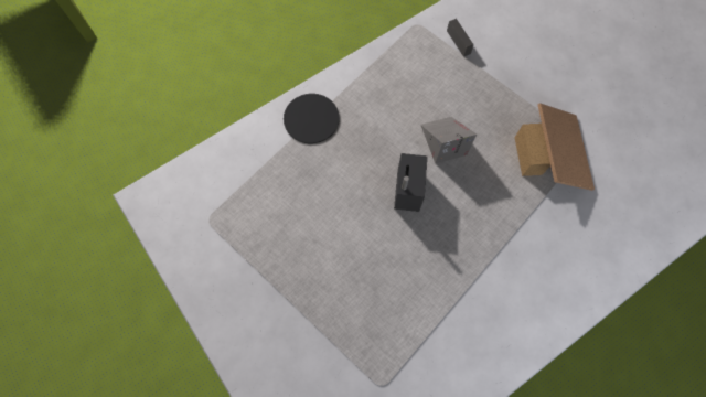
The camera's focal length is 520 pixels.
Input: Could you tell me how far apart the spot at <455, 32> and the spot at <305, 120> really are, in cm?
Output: 31.1 cm
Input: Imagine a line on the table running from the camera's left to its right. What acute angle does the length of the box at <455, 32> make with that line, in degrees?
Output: 65 degrees
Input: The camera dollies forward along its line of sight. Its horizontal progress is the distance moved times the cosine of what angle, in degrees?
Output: 70 degrees
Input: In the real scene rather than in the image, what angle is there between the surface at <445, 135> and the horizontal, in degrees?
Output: 45 degrees
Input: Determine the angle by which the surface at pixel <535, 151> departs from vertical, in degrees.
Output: 89 degrees
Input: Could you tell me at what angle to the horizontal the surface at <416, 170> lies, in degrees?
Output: 0 degrees
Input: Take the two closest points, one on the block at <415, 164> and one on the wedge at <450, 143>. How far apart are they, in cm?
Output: 2.7 cm
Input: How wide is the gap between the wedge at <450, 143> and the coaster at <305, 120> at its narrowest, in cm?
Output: 13.8 cm
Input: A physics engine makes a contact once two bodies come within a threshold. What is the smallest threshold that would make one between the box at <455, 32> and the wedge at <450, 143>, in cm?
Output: 12.4 cm
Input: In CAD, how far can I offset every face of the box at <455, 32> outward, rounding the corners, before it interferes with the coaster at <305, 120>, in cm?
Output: 24.9 cm
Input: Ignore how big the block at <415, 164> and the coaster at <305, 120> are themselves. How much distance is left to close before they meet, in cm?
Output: 12.6 cm
